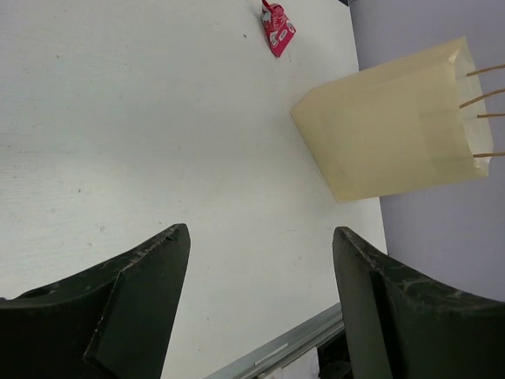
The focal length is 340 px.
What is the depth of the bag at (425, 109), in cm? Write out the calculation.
Physical size ~ 20.1 cm
Edge pixels: (408, 56), (450, 183)
Apparent size = sqrt((450 - 408)**2 + (183 - 56)**2) = 134 px
Distance from the camera = focal length * physical size / apparent size = 340 * 20.1 / 134 = 51.0 cm
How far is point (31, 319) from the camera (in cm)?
5.4
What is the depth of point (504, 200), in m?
0.71
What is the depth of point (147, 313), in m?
0.10
